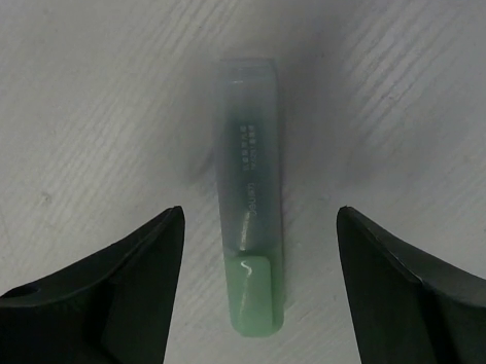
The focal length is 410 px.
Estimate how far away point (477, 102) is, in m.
0.15
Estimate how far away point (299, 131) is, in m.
0.16
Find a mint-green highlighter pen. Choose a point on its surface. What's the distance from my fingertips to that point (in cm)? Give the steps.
Where the fingertips would meet: pixel (259, 202), depth: about 14.9 cm
Mint-green highlighter pen: pixel (247, 95), depth: about 14.5 cm
Forward = object depth - fingertip depth = 14.5 - 14.9 = -0.4 cm
Right of the fingertips: about -0.4 cm
Down from the fingertips: about -3.9 cm
Straight-line distance = sqrt(forward^2 + right^2 + down^2) = sqrt((-0.4)^2 + (-0.4)^2 + (-3.9)^2) = 3.9 cm
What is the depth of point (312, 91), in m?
0.15
